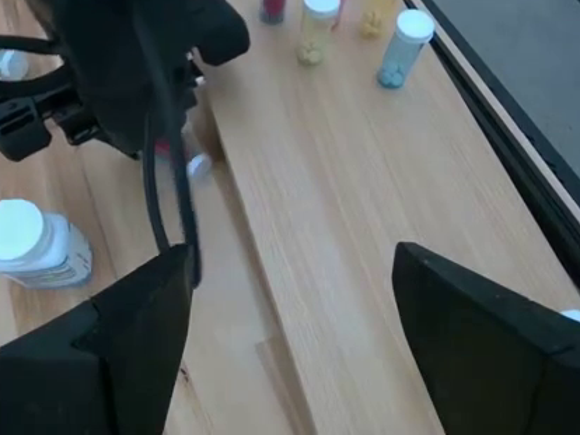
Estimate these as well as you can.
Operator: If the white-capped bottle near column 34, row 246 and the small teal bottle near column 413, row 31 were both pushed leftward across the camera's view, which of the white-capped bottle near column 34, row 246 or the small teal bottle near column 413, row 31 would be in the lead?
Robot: the white-capped bottle
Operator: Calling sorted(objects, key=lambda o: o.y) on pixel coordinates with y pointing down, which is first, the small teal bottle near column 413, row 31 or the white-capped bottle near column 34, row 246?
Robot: the small teal bottle
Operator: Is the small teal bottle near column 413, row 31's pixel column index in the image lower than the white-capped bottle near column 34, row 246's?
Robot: no
